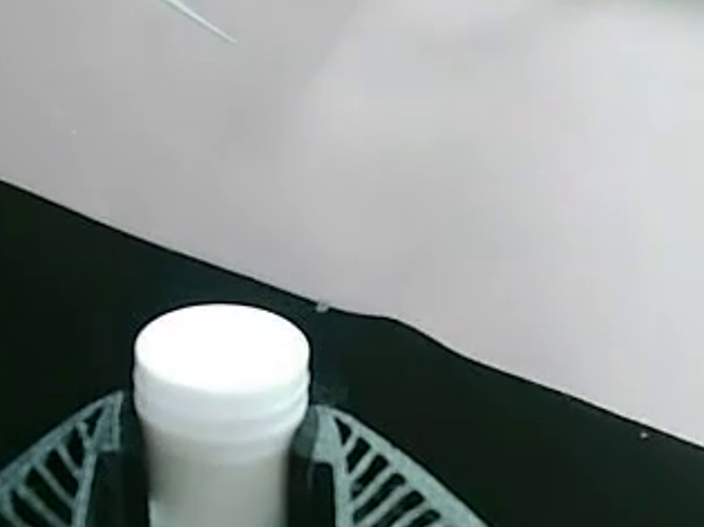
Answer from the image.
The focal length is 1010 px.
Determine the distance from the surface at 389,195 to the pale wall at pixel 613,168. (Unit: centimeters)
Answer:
Around 11.8cm.
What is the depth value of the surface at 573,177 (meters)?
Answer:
Around 0.454m.
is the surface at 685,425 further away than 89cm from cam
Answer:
No.
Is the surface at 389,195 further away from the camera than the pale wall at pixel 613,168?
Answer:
Yes.
